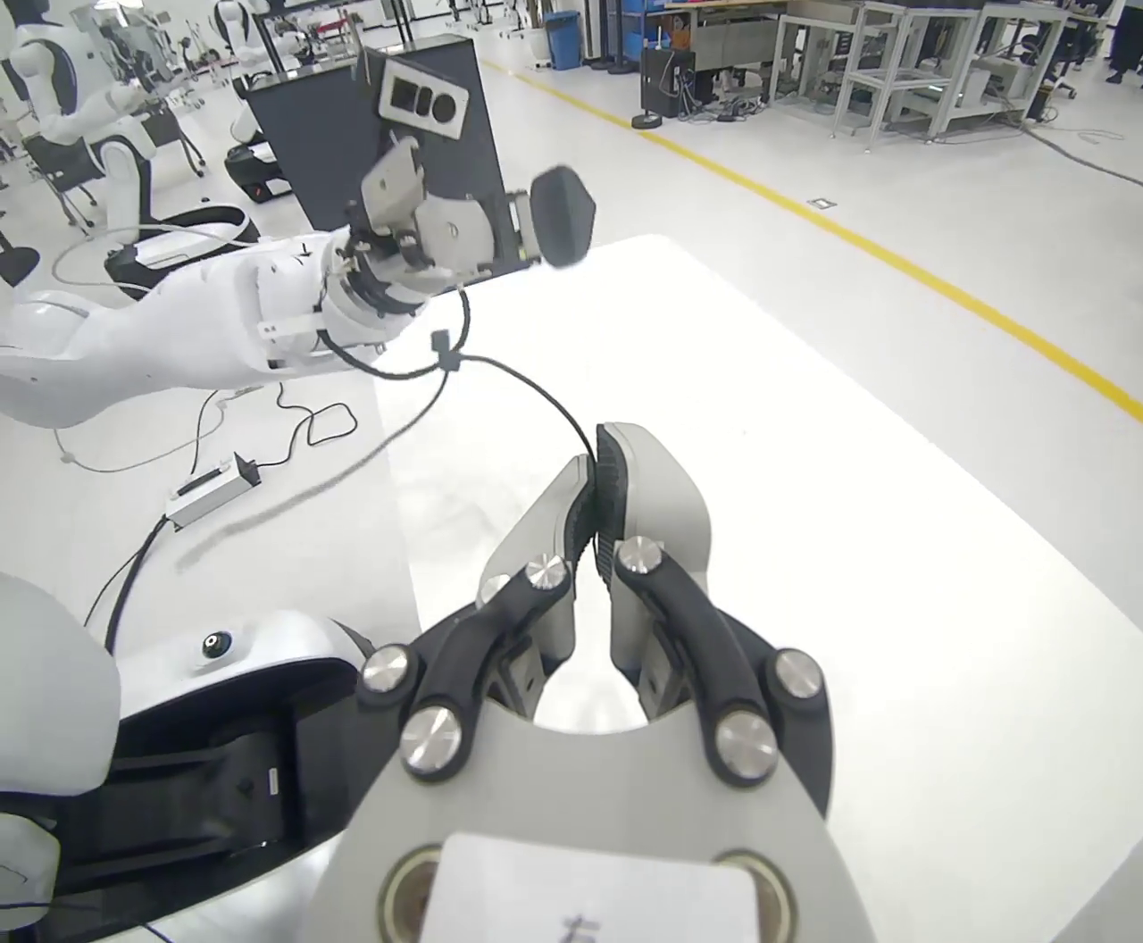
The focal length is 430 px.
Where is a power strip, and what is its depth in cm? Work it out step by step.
Location: (215, 485)
Opposite edges: (164, 517), (256, 463)
Apparent size = √((256 - 164)² + (517 - 463)²) = 107 px
Actual size ≈ 36.3 cm
Depth = focal length × actual size / apparent size = 430 × 36.3 / 107 = 145.9 cm
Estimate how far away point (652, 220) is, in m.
2.611
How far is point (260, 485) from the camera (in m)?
1.444
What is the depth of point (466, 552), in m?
0.453
